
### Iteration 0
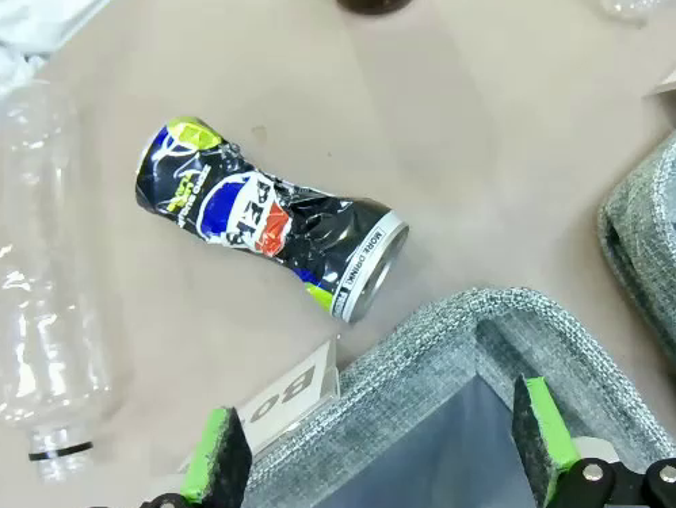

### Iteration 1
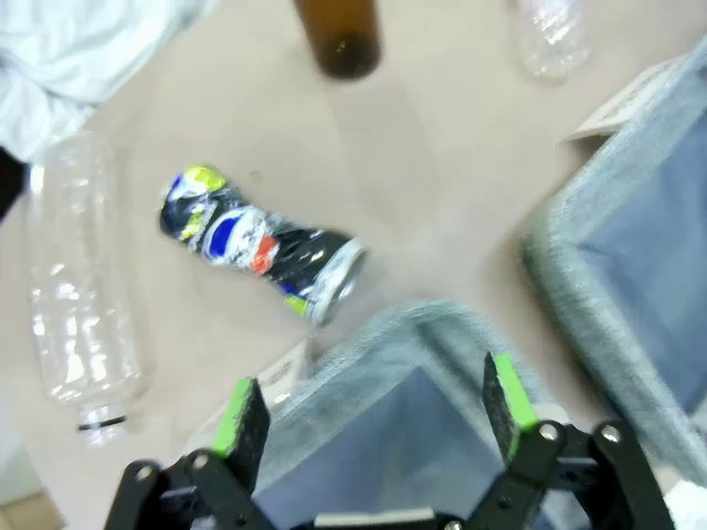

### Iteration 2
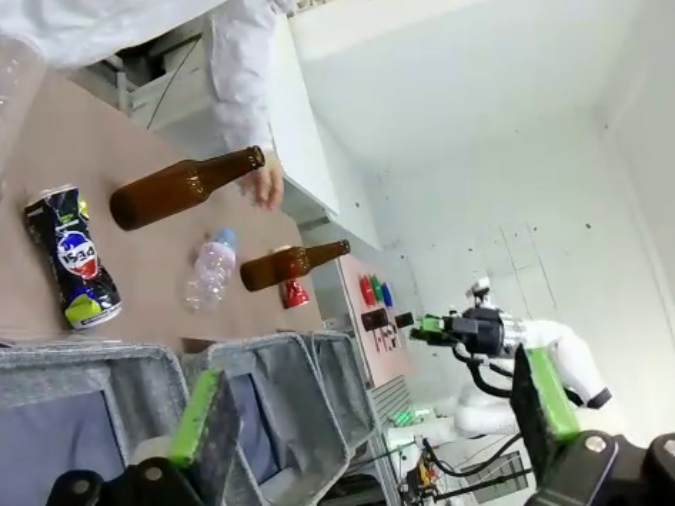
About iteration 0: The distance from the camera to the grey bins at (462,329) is 17.0 cm.
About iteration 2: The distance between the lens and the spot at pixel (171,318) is 63.4 cm.
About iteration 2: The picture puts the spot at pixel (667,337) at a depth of 308.7 cm.
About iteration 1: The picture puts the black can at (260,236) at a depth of 22.9 cm.
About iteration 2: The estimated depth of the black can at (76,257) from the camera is 43.2 cm.
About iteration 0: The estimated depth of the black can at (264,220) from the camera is 21.9 cm.
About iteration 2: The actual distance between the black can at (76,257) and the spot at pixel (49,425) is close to 15.4 cm.
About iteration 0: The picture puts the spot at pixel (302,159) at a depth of 26.7 cm.
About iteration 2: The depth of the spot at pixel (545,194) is 339.5 cm.
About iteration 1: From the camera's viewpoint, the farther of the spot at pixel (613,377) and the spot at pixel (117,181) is the spot at pixel (117,181).
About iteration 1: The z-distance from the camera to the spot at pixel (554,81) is 26.2 cm.
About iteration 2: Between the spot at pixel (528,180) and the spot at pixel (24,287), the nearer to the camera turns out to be the spot at pixel (24,287).
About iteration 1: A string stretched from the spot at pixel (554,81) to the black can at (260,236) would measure 25.1 cm.
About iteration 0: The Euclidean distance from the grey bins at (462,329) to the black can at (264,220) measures 10.1 cm.
